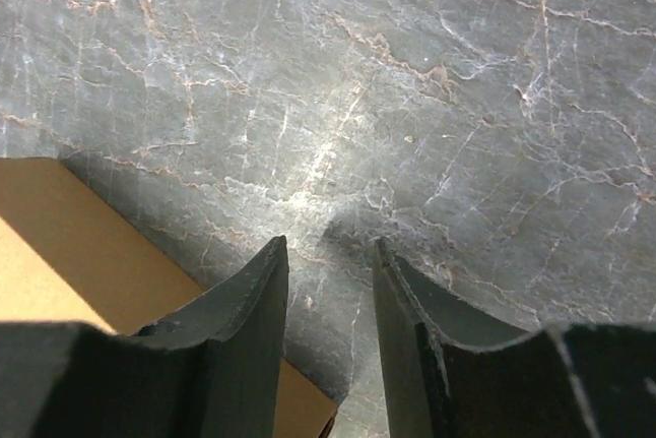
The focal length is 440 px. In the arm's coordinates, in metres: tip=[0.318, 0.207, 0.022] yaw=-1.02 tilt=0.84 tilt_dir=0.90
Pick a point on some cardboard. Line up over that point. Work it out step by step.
Cardboard: at (26, 254)
Going straight down, the gripper lands at: (344, 236)
Gap right in the image ≈ -0.102 m
Gap up in the image ≈ -0.004 m
Image right, in the arm's axes = (cos(yaw), sin(yaw)) = (cos(-1.02), sin(-1.02)) = (0.523, -0.852)
Image up, in the arm's axes = (-sin(yaw), cos(yaw)) = (0.852, 0.523)
Move = gap right × image right + gap up × image up = -0.102 × (0.523, -0.852) + (-0.004) × (0.852, 0.523) = (-0.057, 0.085) m
New position = tip + move = (0.318, 0.207) + (-0.057, 0.085) = (0.261, 0.292) m
Distance to move = √((-0.057)² + 0.085²) = 0.102 m
Lined up already (within 0.02 m)? 0.102 ≥ 0.02, so no
